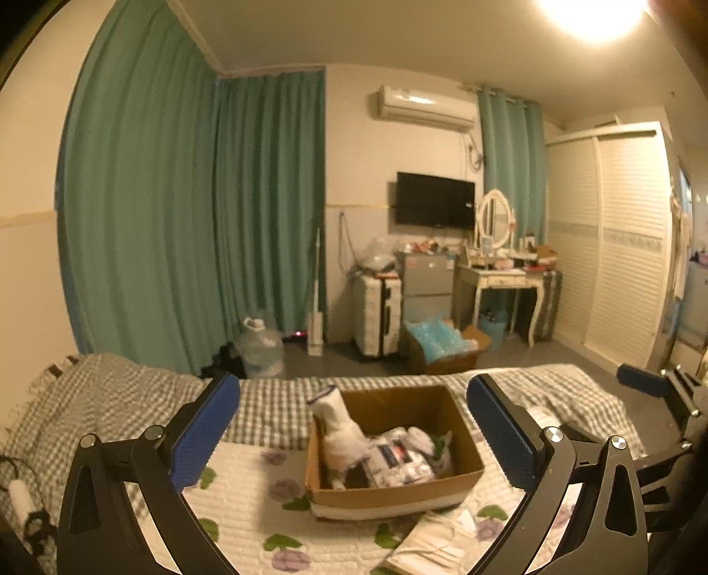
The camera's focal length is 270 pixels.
<question>What's the distance to the spot at (240, 465) from the camera position?
a. 0.74 m
b. 1.52 m
c. 0.17 m
d. 0.36 m</question>
<answer>d. 0.36 m</answer>
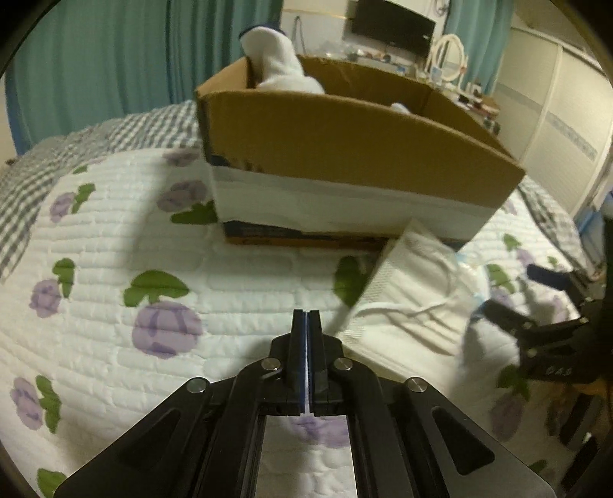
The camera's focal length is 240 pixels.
<question>What's the distance to the spot at (382, 392) from the camera position?
a. 0.20 m
b. 0.11 m
c. 0.06 m
d. 0.03 m</question>
<answer>c. 0.06 m</answer>
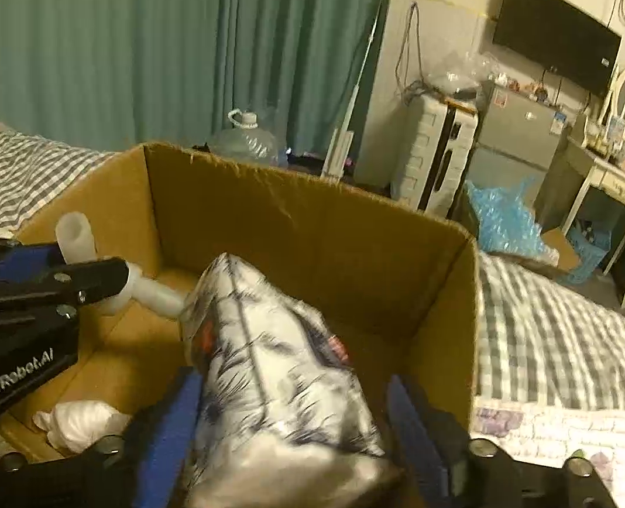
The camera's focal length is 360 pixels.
<question>What's the distance to the spot at (161, 294) from the camera position?
a. 0.11 m
b. 0.17 m
c. 0.26 m</question>
<answer>b. 0.17 m</answer>
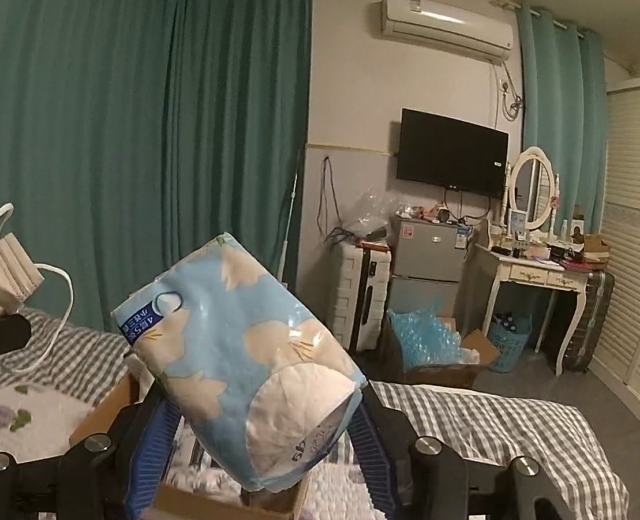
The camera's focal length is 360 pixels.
<question>What's the distance to the spot at (461, 326) from the camera position?
a. 2.08 m
b. 0.97 m</question>
<answer>a. 2.08 m</answer>
